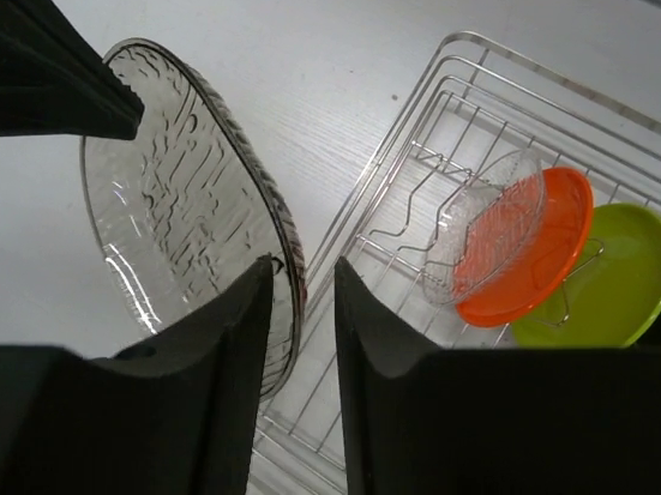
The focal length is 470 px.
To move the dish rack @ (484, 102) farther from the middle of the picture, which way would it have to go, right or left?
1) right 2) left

1

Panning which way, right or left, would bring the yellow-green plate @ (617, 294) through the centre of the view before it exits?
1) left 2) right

2

